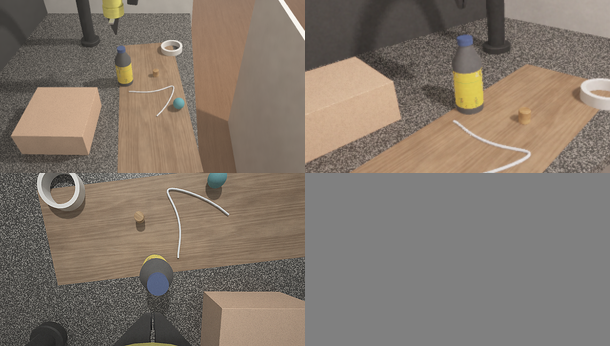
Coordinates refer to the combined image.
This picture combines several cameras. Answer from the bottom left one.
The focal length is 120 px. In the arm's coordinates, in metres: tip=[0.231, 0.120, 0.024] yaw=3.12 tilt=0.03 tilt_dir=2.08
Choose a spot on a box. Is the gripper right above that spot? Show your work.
Box: pixel (252, 319)
Where the gripper would land: (152, 293)
Offset right in the picture ~ 0.203 m
Offset up in the picture ~ -0.084 m
Picture right, in the arm's axes = (cos(yaw), sin(yaw)) = (cos(3.12), sin(3.12)) = (-1.000, 0.022)
Picture up, in the arm's axes = (-sin(yaw), cos(yaw)) = (-0.022, -1.000)
Move = offset right * picture right + offset up * picture up = 0.203 * (-1.000, 0.022) + (-0.084) * (-0.022, -1.000) = (-0.201, 0.088) m
Goal = tip + move = (0.231, 0.120) + (-0.201, 0.088) = (0.030, 0.208) m
Distance to move = sqrt((-0.201)**2 + 0.088**2) = 0.219 m
Lined up (within 0.02 m)? 0.219 >= 0.02, so no
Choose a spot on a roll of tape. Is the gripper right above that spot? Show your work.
Roll of tape: pixel (47, 197)
Where the gripper would land: (152, 293)
Offset right in the picture ~ -0.242 m
Offset up in the picture ~ 0.172 m
Picture right, in the arm's axes = (cos(yaw), sin(yaw)) = (cos(3.12), sin(3.12)) = (-1.000, 0.022)
Picture up, in the arm's axes = (-sin(yaw), cos(yaw)) = (-0.022, -1.000)
Move = offset right * picture right + offset up * picture up = -0.242 * (-1.000, 0.022) + 0.172 * (-0.022, -1.000) = (0.238, -0.177) m
Goal = tip + move = (0.231, 0.120) + (0.238, -0.177) = (0.469, -0.057) m
Distance to move = sqrt(0.238**2 + (-0.177)**2) = 0.297 m
Lined up (within 0.02 m)? 0.297 >= 0.02, so no
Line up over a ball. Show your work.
Ball: pixel (216, 179)
Where the gripper would land: (152, 293)
Offset right in the picture ~ 0.140 m
Offset up in the picture ~ 0.205 m
Picture right, in the arm's axes = (cos(yaw), sin(yaw)) = (cos(3.12), sin(3.12)) = (-1.000, 0.022)
Picture up, in the arm's axes = (-sin(yaw), cos(yaw)) = (-0.022, -1.000)
Move = offset right * picture right + offset up * picture up = 0.140 * (-1.000, 0.022) + 0.205 * (-0.022, -1.000) = (-0.145, -0.202) m
Goal = tip + move = (0.231, 0.120) + (-0.145, -0.202) = (0.086, -0.082) m
Distance to move = sqrt((-0.145)**2 + (-0.202)**2) = 0.249 m
Lined up to begin with (within 0.02 m)? 0.249 >= 0.02, so no
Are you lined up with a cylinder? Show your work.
Cylinder: pixel (139, 217)
Where the gripper would land: (152, 293)
Offset right in the picture ~ -0.030 m
Offset up in the picture ~ 0.128 m
Picture right, in the arm's axes = (cos(yaw), sin(yaw)) = (cos(3.12), sin(3.12)) = (-1.000, 0.022)
Picture up, in the arm's axes = (-sin(yaw), cos(yaw)) = (-0.022, -1.000)
Move = offset right * picture right + offset up * picture up = -0.030 * (-1.000, 0.022) + 0.128 * (-0.022, -1.000) = (0.027, -0.129) m
Goal = tip + move = (0.231, 0.120) + (0.027, -0.129) = (0.258, -0.009) m
Distance to move = sqrt(0.027**2 + (-0.129)**2) = 0.132 m
Lined up (within 0.02 m)? 0.132 >= 0.02, so no
